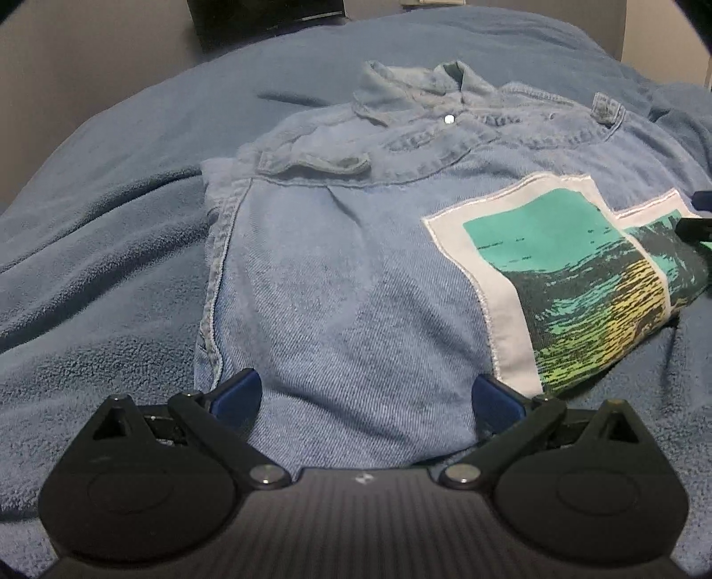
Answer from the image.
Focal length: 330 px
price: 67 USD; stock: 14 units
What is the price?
The price is 67 USD.
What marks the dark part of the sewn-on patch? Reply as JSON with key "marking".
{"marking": "streaky green and yellow brush-like strokes"}
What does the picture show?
A black gripper with blue-padded fingers is in front of a folded denim garment lying on a soft blue-grey cover.
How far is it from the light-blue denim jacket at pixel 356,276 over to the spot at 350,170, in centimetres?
about 10.4 cm
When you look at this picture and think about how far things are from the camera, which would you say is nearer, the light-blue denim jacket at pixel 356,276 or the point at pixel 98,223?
the light-blue denim jacket
